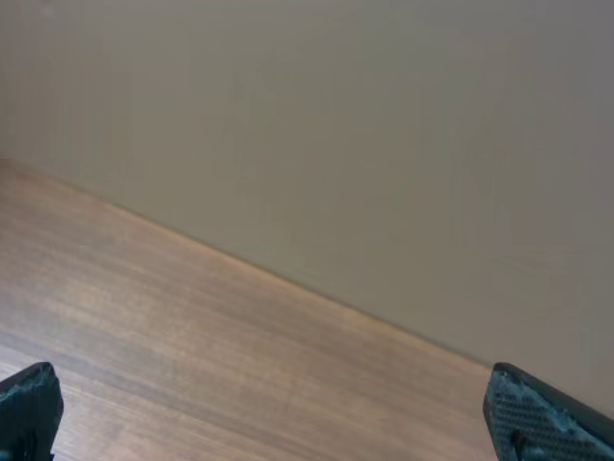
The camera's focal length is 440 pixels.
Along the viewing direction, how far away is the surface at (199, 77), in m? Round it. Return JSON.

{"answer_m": 0.49}

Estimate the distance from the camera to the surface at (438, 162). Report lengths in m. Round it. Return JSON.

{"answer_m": 0.47}

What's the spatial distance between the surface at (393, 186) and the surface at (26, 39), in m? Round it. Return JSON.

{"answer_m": 0.48}

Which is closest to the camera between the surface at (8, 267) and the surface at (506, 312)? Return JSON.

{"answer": "surface at (8, 267)"}

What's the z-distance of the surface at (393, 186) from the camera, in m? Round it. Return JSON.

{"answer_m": 0.50}

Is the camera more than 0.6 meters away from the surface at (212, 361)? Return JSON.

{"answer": false}

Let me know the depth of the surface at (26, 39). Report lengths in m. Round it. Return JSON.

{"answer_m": 0.51}

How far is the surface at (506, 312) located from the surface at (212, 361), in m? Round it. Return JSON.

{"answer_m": 0.37}

